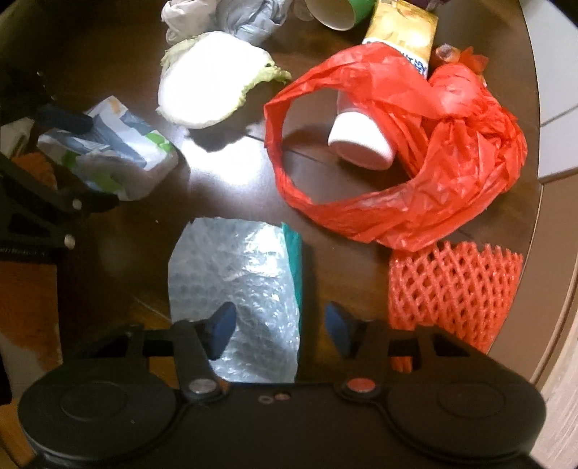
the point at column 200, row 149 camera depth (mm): 170
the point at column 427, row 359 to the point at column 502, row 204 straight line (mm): 170
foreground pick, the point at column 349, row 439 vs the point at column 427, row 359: point at column 349, row 439
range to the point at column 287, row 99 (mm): 129
